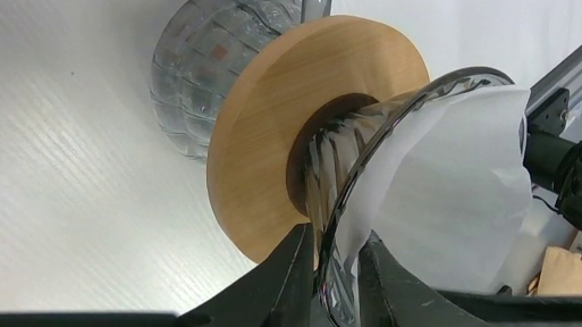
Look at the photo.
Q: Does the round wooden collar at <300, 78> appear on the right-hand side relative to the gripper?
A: no
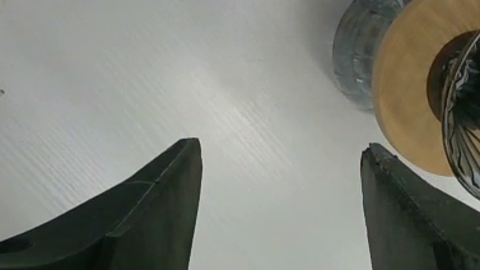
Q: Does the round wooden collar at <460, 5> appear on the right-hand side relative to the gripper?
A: yes
